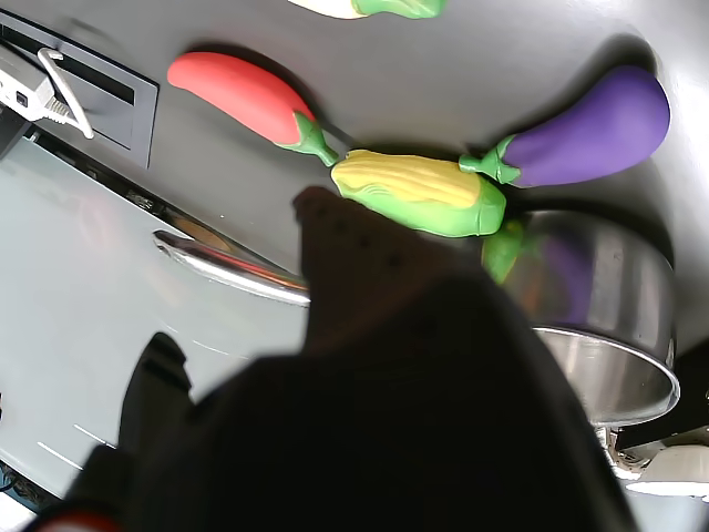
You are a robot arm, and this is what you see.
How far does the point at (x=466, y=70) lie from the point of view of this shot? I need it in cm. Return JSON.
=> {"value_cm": 23.6}
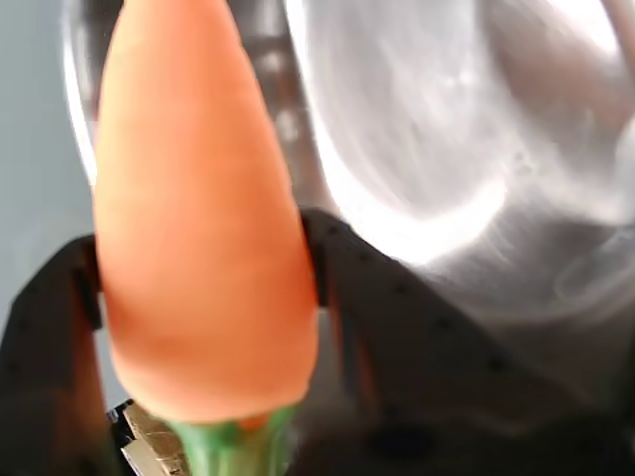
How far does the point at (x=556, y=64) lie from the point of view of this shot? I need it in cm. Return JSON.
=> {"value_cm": 16.2}
